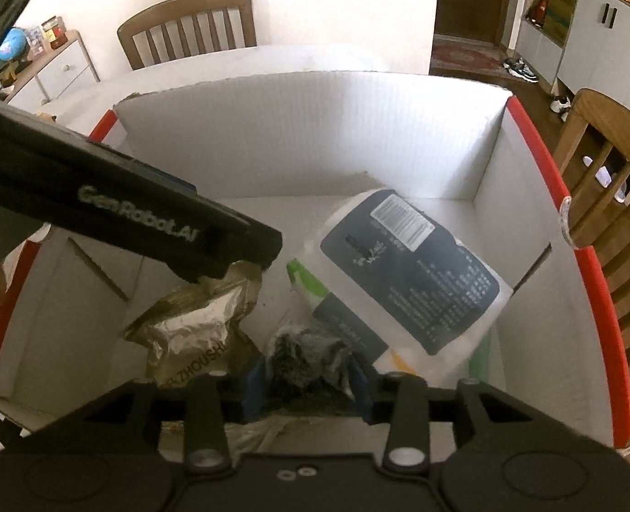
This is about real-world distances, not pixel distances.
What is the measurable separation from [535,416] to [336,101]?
0.662 feet

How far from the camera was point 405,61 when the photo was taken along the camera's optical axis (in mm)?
1086

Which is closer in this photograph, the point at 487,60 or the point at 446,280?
the point at 446,280

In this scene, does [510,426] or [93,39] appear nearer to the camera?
[510,426]

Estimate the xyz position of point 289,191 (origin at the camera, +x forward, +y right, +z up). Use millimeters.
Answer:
(274, -20, 52)

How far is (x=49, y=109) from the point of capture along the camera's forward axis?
0.487m

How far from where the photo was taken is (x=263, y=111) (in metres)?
0.212

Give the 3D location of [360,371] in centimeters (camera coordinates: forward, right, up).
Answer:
(10.9, 1.5, -3.9)

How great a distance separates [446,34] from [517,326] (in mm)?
2926

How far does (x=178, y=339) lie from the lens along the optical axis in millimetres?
165

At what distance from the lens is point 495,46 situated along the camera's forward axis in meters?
2.211

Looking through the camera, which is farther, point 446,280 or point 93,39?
point 93,39

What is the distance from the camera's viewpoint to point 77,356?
0.550 feet

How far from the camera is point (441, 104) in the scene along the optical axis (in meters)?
0.197

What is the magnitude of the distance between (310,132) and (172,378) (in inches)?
7.04

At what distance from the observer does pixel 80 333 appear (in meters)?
0.173

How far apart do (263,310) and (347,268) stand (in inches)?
2.69

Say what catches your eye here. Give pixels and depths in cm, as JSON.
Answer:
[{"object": "open red box", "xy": [539, 151], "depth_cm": 14.8}, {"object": "dark grey label", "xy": [411, 269], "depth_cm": 17.6}, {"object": "dark crinkled packet", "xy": [310, 352], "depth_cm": 13.1}]
